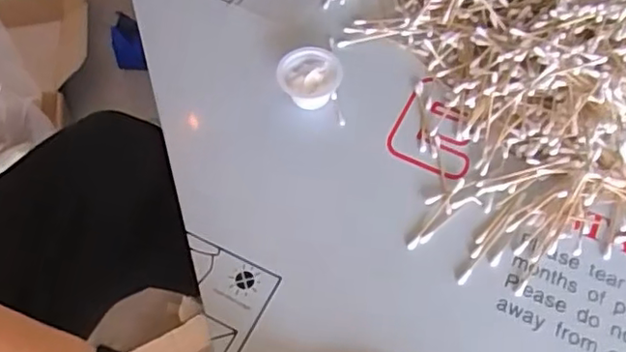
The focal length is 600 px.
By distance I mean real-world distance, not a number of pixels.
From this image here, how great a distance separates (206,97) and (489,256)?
0.278 meters

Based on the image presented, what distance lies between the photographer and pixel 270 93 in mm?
530

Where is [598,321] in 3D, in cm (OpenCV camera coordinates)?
(20.2, 10.3, 42.5)

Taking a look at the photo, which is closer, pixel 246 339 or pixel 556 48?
pixel 246 339

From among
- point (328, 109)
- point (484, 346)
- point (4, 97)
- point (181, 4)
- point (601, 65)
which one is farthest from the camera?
point (4, 97)

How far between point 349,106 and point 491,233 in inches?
6.27

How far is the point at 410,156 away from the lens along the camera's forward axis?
0.495 metres

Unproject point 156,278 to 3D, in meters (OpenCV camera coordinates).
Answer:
(-0.155, 0.101, 0.594)

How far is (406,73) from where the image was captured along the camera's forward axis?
0.535 meters

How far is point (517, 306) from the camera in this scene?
1.413ft

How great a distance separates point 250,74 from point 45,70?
32.03 inches

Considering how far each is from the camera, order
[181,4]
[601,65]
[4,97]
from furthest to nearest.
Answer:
[4,97] > [181,4] > [601,65]

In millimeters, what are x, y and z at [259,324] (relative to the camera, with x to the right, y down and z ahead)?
(-38, 106, 426)

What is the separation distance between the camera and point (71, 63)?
1.177 metres

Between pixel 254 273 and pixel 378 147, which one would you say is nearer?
pixel 254 273

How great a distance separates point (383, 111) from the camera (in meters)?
0.512

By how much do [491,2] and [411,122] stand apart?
0.430 feet

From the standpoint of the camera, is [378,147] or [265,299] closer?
[265,299]

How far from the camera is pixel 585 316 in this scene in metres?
0.426

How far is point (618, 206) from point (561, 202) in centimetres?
4.7

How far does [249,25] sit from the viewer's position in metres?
0.566

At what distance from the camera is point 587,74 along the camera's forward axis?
0.466 metres

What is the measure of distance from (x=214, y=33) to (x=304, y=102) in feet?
0.411
